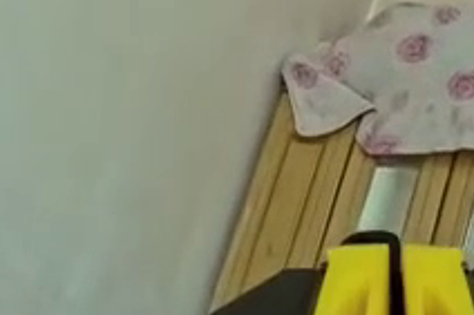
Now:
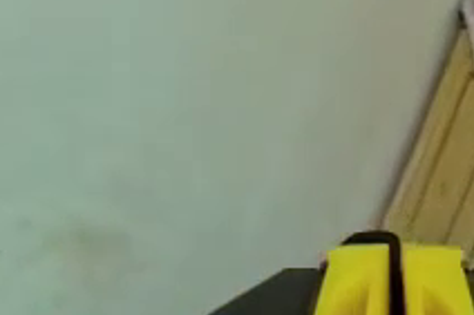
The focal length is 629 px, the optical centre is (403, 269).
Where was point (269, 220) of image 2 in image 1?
[95, 290]
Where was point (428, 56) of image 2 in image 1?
[252, 121]
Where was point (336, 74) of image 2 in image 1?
[153, 145]
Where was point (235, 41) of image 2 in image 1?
[47, 120]
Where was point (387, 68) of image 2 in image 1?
[207, 136]
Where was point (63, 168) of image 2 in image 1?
out of view
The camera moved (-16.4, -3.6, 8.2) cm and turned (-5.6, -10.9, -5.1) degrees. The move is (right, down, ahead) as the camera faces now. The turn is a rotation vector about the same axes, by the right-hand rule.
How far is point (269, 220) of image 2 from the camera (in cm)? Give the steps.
In image 1: (95, 290)
Lens distortion: too large to triangulate
Estimated depth ≈ 169.9 cm
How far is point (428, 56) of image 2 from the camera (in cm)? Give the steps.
In image 1: (252, 121)
Lens distortion: too large to triangulate
Estimated depth ≈ 213.5 cm
